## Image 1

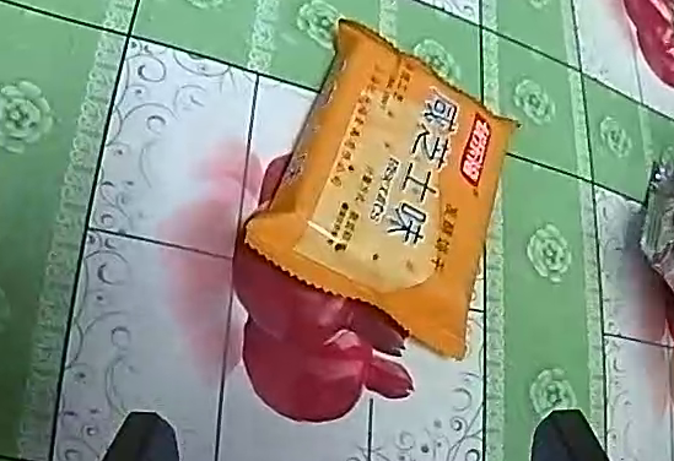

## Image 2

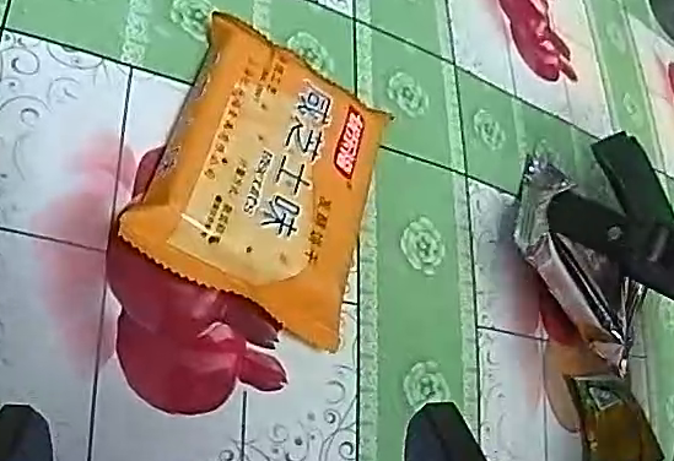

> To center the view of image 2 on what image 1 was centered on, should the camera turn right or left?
left
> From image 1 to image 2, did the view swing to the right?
yes
